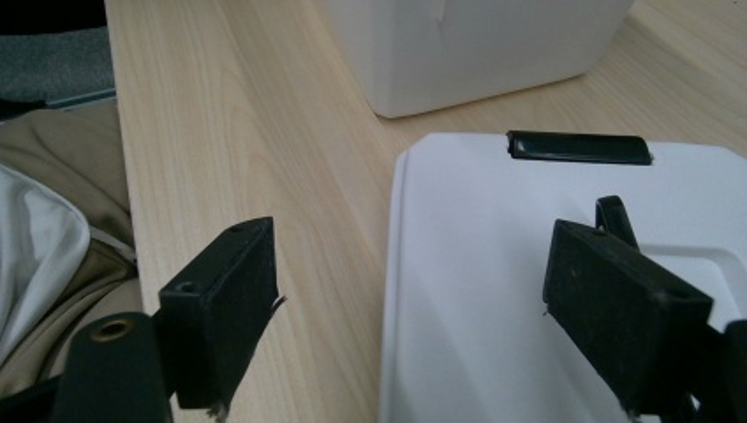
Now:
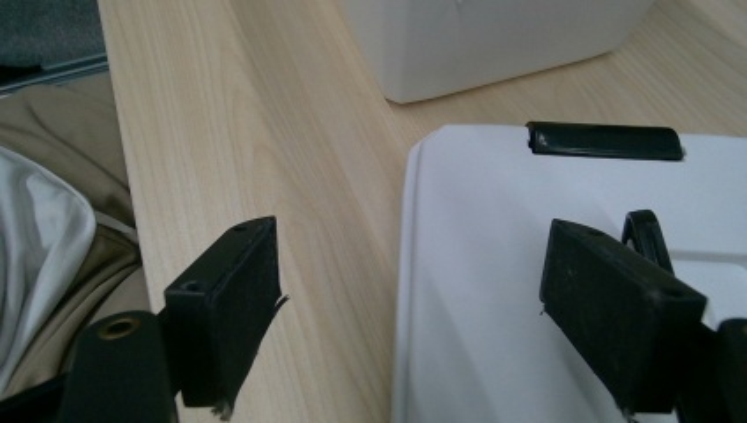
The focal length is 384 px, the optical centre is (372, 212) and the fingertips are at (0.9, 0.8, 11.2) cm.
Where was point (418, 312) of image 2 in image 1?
[405, 309]
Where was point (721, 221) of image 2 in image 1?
[691, 218]
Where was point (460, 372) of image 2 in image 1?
[447, 365]
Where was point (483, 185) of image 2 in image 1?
[467, 187]
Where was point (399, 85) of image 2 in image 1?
[387, 99]
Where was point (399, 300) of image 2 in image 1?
[386, 297]
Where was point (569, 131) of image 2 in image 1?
[546, 138]
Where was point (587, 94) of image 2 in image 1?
[563, 110]
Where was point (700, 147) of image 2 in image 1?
[667, 153]
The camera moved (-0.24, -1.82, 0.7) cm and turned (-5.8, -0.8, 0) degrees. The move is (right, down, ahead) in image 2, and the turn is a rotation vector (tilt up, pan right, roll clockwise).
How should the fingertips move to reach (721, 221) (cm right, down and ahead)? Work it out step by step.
Match in image 1: (691, 218)
Lens distortion: small
Without the rotation = (691, 218) rotated by (5.8, 0.8, 0) degrees = (701, 179)
Parallax in y = 179 - 221 = -42 px
Pixels from centre = 179 - 212 = -33 px
Depth = (focal length * move down - pixels from centre * move ahead) / parallax = (384 * (-1.82) - (-33) * 0.7) / (-42) = (-698.88 - (-23.1)) / (-42) = -675.78 / (-42) = 16.1 cm
Right of the camera: about 14.8 cm
Down from the camera: about 0.4 cm
Offset = (right, down, depth) - fingertips = (14.8, 0.4, 16.1) - (0.9, 0.8, 11.2) = (13.9, -0.4, 4.9) cm
If I closed now, would that point be between the fingertips? no
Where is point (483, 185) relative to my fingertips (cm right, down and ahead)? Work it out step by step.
Match in image 1: (467, 187)
Lens distortion: small
Without the rotation = (467, 187) rotated by (5.8, 0.8, 0) degrees = (474, 147)
Parallax in y = 147 - 185 = -38 px
Pixels from centre = 147 - 212 = -65 px
Depth = (focal length * move down - pixels from centre * move ahead) / parallax = (384 * (-1.82) - (-65) * 0.7) / (-38) = (-698.88 - (-45.5)) / (-38) = -653.38 / (-38) = 17.2 cm
Right of the camera = (x - centre x) * depth / focal length = (483 - 372) * 17.2 / 384 = 5.0 cm
Down from the camera = (y - centre y) * depth / focal length = (185 - 212) * 17.2 / 384 = -1.2 cm
Offset = (right, down, depth) - fingertips = (5.0, -1.2, 17.2) - (0.9, 0.8, 11.2) = (4.1, -2.0, 6.0) cm
If I closed now, would that point be between the fingertips? no
